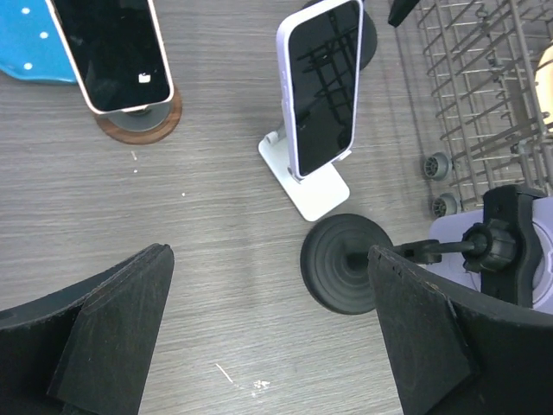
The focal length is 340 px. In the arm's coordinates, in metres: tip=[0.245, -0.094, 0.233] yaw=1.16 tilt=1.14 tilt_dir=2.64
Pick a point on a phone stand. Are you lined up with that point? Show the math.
Phone stand: at (149, 125)
Spot straight below the gripper: (229, 279)
Offset right in the picture ~ -0.093 m
Offset up in the picture ~ 0.159 m
Picture right, in the arm's axes = (cos(yaw), sin(yaw)) = (cos(1.16), sin(1.16)) = (0.399, 0.917)
Picture up, in the arm's axes = (-sin(yaw), cos(yaw)) = (-0.917, 0.399)
Move = offset right * picture right + offset up * picture up = -0.093 * (0.399, 0.917) + 0.159 * (-0.917, 0.399) = (-0.183, -0.022) m
Target = tip + move = (0.245, -0.094) + (-0.183, -0.022) = (0.062, -0.116) m
Length of the move = sqrt((-0.183)**2 + (-0.022)**2) = 0.184 m
Lined up (within 0.02 m)? 0.184 >= 0.02, so no
